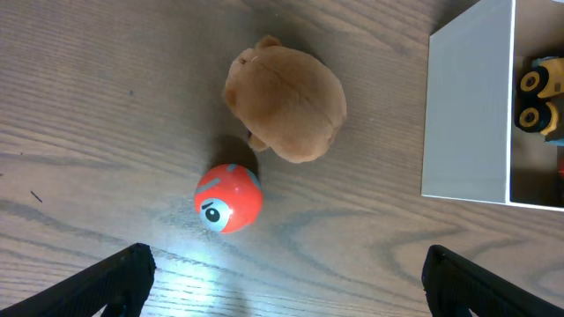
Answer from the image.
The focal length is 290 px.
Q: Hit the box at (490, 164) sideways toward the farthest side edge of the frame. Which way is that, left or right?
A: Left.
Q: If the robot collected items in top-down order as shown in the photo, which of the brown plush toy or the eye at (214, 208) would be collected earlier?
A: The brown plush toy.
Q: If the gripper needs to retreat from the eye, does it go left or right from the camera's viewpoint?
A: Right.
